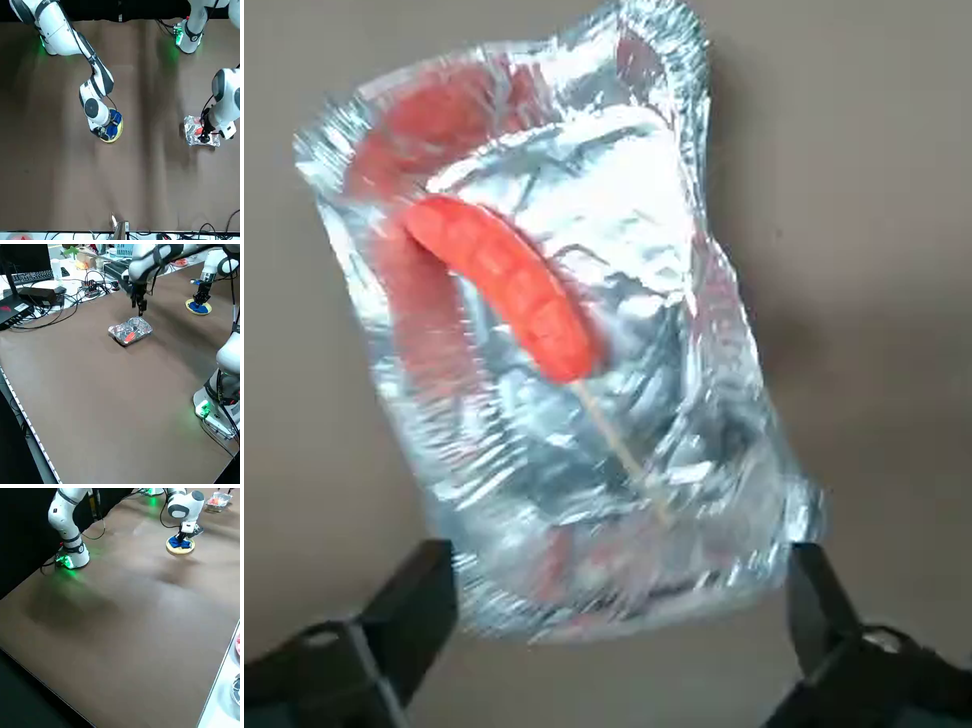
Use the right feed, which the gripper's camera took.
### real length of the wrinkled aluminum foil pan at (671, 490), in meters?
about 0.236 m

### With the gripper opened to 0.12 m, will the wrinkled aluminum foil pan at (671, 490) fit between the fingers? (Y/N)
N

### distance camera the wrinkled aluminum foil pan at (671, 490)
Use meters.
about 0.273 m

